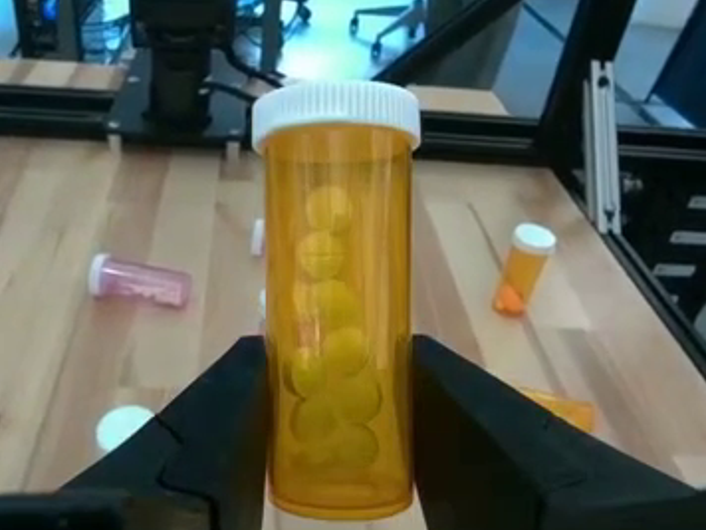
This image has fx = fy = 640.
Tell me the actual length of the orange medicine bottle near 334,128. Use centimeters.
That's around 6.2 cm.
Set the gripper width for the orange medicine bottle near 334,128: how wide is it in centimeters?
2.1 cm wide.
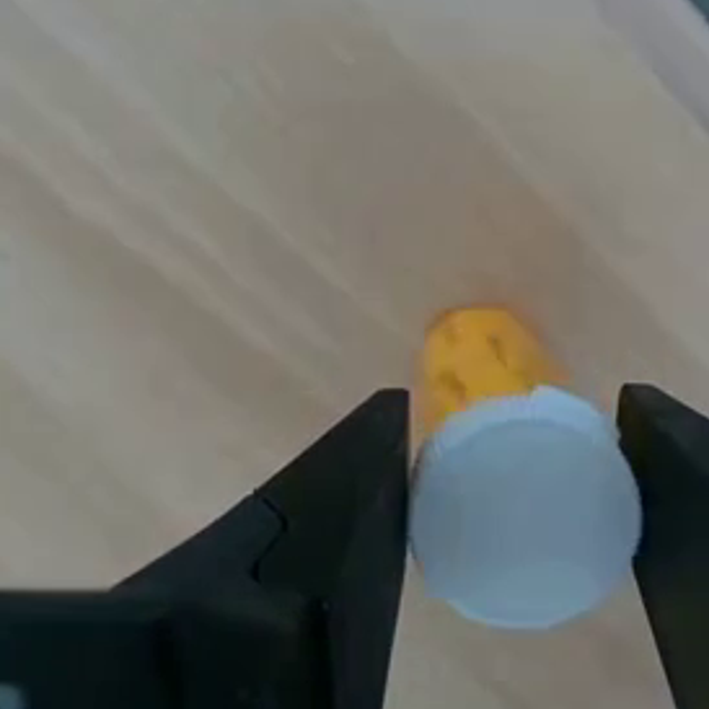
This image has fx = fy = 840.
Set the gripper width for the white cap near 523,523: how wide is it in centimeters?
2.5 cm wide.
